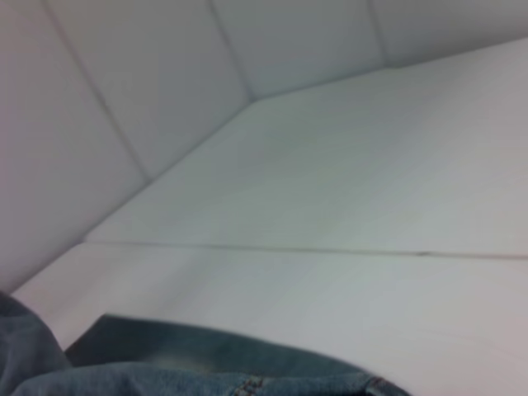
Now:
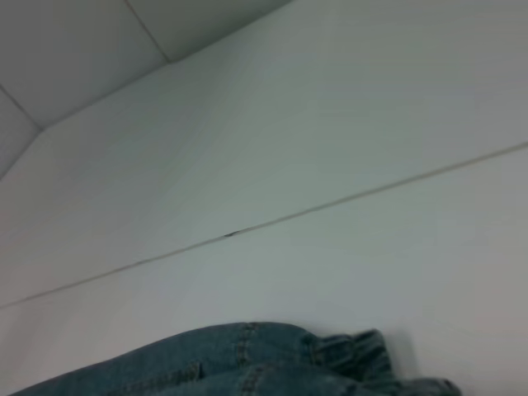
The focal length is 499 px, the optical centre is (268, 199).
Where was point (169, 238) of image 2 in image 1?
[358, 237]
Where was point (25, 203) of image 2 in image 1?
[230, 163]
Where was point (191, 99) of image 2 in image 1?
[404, 110]
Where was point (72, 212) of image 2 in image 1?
[270, 184]
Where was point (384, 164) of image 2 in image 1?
out of view
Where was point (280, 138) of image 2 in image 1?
[493, 175]
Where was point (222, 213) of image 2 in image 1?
[416, 230]
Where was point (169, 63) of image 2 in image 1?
[387, 68]
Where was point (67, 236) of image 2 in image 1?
[263, 203]
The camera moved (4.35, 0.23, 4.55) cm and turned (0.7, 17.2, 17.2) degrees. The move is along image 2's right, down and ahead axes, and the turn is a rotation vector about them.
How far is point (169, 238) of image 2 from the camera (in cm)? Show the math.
Match in image 1: (358, 237)
Lens distortion: small
With the camera's turn undone = (358, 237) rotated by (-0.7, -17.2, -17.2) degrees = (217, 237)
Shift in x = 217 - 169 = 48 px
Pixels from centre = 217 - 268 = -51 px
Depth = (focal length · move right - pixels from centre · move ahead) / shift = (499 · 4.35 - (-51) · 4.55) / 48 = (2170.65 - (-232.05)) / 48 = 2402.7 / 48 = 50.1 cm
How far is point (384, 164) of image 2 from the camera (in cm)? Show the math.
Match in image 1: out of view, so can't triangulate
Depth ≈ 40.6 cm
